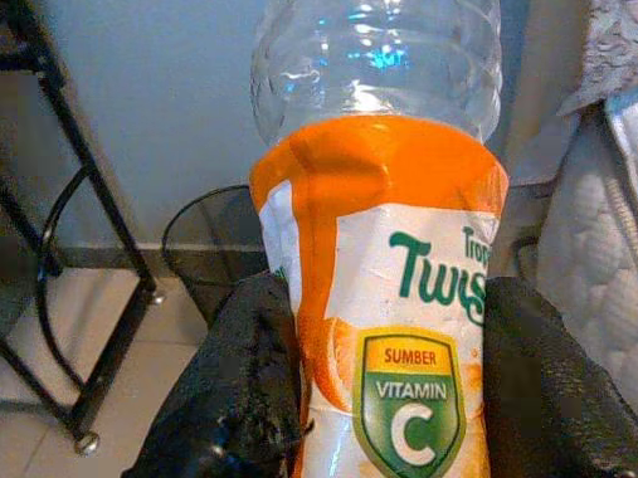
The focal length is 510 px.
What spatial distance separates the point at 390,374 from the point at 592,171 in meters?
0.52

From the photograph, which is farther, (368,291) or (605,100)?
(605,100)

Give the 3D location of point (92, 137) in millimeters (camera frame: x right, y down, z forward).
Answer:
(-392, -175, 903)

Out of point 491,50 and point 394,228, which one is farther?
point 491,50

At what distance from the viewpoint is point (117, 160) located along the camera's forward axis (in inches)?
36.47

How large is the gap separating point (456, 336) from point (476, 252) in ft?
0.05

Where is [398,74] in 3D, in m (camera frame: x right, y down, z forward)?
(0.014, -0.030, 0.092)

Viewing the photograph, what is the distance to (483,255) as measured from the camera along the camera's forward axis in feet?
0.27

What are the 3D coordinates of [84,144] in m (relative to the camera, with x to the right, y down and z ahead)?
(-0.382, -0.155, 0.851)

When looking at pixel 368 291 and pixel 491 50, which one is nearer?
pixel 368 291

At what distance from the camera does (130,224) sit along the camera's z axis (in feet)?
3.38

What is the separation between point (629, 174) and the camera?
0.44 meters

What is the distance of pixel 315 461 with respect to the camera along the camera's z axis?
0.220ft

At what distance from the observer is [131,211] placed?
100.8cm

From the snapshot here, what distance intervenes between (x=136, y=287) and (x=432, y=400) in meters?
1.07

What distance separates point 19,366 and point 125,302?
262 millimetres

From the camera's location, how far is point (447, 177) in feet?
0.25

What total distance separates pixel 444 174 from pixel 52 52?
2.959 ft

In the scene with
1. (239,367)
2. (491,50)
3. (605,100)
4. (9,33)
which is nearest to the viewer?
(239,367)

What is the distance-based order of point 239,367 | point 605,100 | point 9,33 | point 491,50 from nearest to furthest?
point 239,367, point 491,50, point 605,100, point 9,33

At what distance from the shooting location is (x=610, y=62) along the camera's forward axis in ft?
1.35

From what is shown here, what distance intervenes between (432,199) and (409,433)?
0.109ft

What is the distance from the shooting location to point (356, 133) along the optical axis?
75 mm
